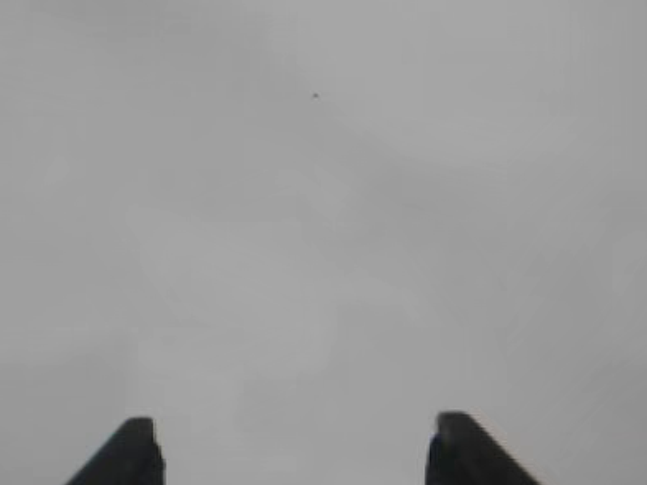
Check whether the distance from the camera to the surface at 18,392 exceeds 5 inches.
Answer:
yes
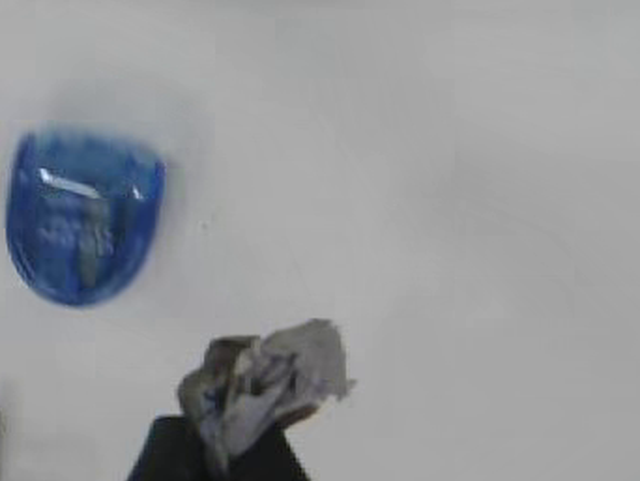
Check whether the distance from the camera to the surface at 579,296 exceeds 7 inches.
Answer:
yes
